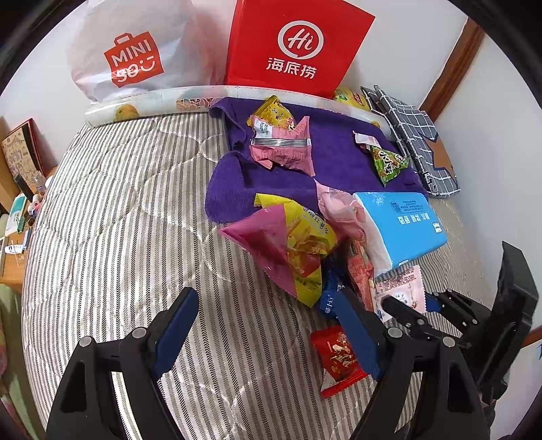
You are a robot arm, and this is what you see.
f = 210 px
Tell me the distance from the viewpoint to the small red packet @ (338, 355). (in mm) No need to be exact. Reply in plain English.
Depth: 143 mm.
How far back from the lens is the pink packet @ (285, 148)? (in mm) No need to be exact. Reply in plain English.
Looks like 224 mm.
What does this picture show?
A robot gripper is over a striped surface with colourful packets, a purple tray and a blue and white container on it.
Please tell me whether the spot @ (118, 220) or the grey checked cloth @ (417, 135) is farther from the camera. Reply in plain English.
The grey checked cloth is deeper.
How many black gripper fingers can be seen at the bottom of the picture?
Two
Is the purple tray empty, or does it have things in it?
It has a few packets in it.
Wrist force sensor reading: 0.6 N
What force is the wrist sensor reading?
0.6 N
what is distance between the green packet @ (386, 162) and the grey checked cloth @ (417, 135)
(in mm) No need to be exact. Reply in plain English.
Just about 291 mm.
